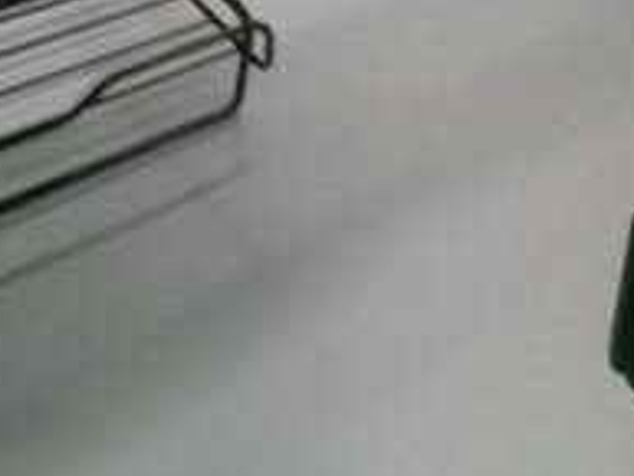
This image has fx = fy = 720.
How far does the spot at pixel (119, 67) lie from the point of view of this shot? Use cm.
27.9
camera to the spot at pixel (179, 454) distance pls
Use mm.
191
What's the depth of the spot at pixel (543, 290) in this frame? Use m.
0.246
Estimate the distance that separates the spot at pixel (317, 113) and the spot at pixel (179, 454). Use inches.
5.7
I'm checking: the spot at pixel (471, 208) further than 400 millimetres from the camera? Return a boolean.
False
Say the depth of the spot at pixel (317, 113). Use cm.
28.1
